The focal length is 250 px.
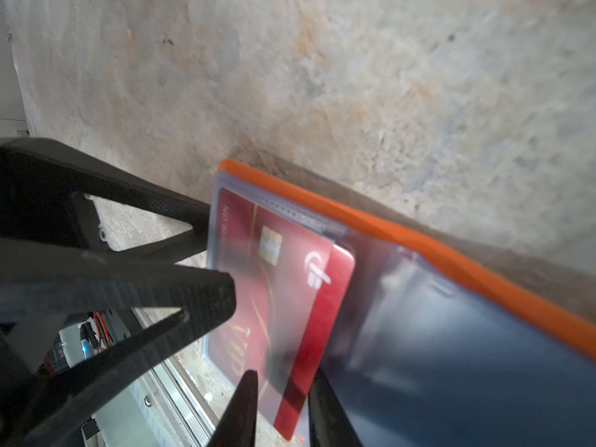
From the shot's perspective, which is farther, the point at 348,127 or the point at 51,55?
the point at 51,55

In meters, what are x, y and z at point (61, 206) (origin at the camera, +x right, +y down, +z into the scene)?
(-0.091, -0.006, 0.090)

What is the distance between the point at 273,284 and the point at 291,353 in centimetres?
2.3

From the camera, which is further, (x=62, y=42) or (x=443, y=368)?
(x=62, y=42)

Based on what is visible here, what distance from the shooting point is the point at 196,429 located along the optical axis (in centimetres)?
17.9

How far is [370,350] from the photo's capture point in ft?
0.24

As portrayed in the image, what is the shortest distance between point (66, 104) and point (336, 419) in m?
0.30

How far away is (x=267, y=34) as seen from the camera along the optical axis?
86 mm

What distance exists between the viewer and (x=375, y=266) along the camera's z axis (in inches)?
2.70

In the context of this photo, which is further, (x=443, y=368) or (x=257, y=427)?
(x=257, y=427)

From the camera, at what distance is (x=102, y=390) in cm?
6.2

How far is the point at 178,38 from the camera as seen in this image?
0.11 meters

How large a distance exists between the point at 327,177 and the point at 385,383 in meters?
0.06

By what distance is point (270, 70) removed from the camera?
0.09 metres

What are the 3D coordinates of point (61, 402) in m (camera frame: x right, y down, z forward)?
(-0.062, 0.043, 0.058)

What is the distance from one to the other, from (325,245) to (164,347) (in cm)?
5.4

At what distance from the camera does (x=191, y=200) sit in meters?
0.10

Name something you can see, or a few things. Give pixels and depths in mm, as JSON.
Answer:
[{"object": "open card holder", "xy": [476, 270], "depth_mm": 62}]
